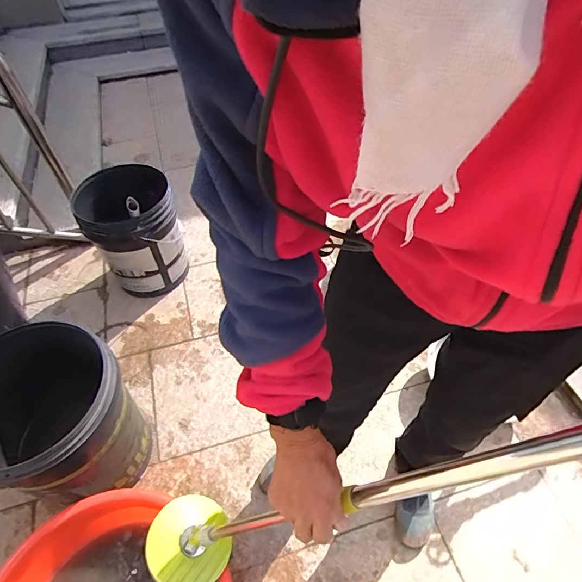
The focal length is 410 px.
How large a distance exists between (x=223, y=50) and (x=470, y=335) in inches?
20.38

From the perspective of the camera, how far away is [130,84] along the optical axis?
7.043ft

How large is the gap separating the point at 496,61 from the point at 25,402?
1108 mm

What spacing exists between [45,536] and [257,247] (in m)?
0.86

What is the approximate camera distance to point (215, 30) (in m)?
0.22

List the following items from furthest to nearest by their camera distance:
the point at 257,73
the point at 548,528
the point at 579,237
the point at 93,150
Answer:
the point at 93,150 > the point at 548,528 > the point at 579,237 > the point at 257,73

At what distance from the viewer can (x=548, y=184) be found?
215 mm

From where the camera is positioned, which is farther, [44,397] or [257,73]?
[44,397]

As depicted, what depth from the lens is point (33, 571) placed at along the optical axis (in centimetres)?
78.8

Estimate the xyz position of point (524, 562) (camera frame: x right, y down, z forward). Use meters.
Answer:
(0.538, 0.626, 0.928)

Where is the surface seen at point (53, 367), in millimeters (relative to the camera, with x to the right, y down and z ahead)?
(-566, 185, 976)

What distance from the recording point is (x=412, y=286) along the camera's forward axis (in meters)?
0.47

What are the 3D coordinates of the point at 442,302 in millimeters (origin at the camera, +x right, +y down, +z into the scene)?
(165, 13, 442)

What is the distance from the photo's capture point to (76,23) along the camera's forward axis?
6.735 ft

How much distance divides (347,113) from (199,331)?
121.5 cm

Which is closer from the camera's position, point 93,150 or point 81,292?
point 81,292

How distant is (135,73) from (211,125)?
2.35m

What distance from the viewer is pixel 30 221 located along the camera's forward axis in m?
1.54

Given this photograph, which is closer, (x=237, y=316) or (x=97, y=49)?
(x=237, y=316)

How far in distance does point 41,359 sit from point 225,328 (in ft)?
2.44

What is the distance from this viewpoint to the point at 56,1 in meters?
1.91

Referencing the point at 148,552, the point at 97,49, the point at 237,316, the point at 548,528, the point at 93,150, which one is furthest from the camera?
the point at 97,49

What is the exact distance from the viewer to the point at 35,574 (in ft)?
2.59
